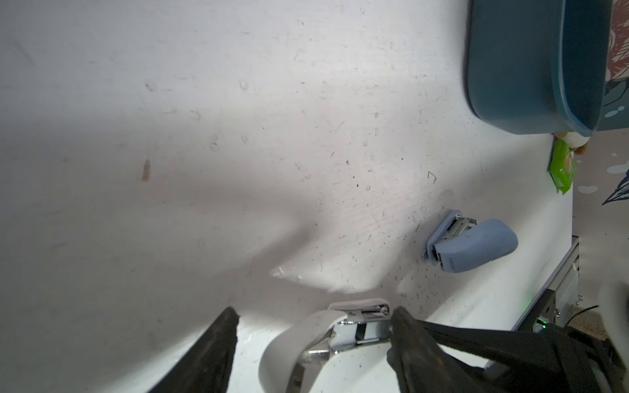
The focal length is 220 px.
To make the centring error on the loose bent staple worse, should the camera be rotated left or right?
Left.
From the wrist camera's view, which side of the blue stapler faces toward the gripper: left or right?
Left.
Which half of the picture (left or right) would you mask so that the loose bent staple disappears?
Right.
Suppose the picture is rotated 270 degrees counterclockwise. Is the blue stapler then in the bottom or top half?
Bottom.
